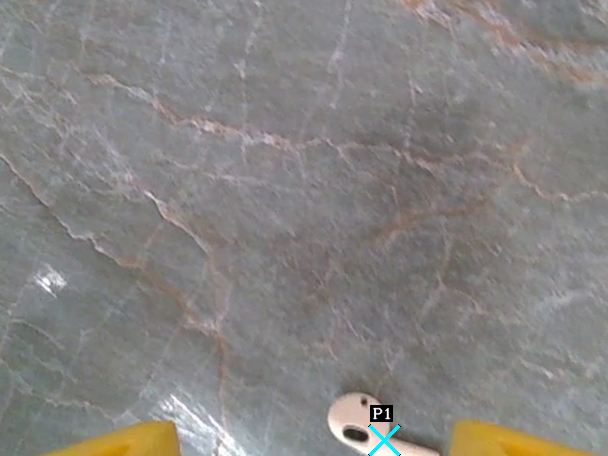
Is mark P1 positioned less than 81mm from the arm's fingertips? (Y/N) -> Y.
